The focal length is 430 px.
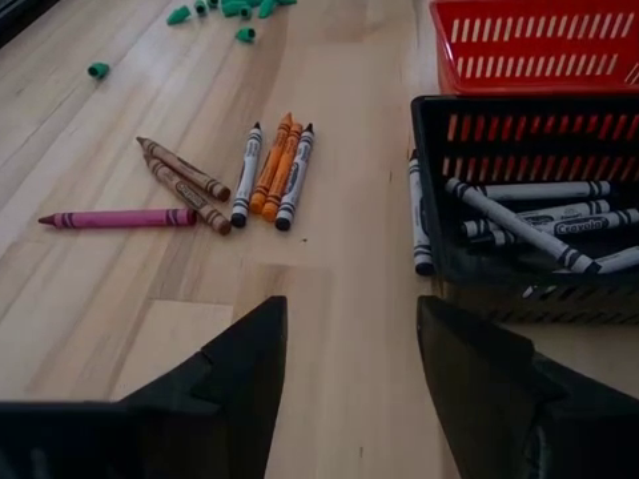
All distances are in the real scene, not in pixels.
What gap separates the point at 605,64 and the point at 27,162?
0.401 meters

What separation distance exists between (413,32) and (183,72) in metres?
0.203

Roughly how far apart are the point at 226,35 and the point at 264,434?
0.397 m

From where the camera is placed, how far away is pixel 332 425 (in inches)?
6.63

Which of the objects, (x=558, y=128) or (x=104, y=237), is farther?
(x=104, y=237)

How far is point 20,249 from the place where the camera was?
0.779ft

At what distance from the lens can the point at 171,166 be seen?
0.268m

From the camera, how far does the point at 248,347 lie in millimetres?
74

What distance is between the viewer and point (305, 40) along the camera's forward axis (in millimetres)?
381

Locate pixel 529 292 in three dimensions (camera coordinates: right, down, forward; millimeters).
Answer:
(76, 19, 156)

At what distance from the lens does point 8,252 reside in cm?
23.7

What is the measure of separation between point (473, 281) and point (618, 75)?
0.825ft

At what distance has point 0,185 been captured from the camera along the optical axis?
0.900ft

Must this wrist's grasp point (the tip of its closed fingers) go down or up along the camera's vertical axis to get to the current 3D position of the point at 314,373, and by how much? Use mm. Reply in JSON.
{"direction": "down", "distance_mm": 37}

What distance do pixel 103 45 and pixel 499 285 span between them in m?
0.411

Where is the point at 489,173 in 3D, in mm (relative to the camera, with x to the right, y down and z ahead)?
(94, -36, 237)

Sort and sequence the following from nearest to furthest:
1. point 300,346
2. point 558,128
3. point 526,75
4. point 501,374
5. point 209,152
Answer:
1. point 501,374
2. point 300,346
3. point 558,128
4. point 209,152
5. point 526,75

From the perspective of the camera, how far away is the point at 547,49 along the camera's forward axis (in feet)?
0.964

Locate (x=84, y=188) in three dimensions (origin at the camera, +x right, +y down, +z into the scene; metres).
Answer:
(-0.147, -0.032, 0.268)

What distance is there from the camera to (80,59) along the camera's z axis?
15.12 inches

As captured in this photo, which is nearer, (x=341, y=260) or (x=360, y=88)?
(x=341, y=260)

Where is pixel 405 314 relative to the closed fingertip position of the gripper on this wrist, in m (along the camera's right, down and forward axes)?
(0.029, 0.015, 0.089)

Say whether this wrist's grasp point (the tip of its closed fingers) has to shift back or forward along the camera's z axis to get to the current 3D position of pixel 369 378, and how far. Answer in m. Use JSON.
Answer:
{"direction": "forward", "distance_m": 0.071}

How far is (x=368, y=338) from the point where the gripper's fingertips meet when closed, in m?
0.087

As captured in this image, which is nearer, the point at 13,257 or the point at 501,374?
the point at 501,374

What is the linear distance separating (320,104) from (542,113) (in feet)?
0.504

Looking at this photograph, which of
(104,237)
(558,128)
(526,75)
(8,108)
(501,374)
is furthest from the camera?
(8,108)
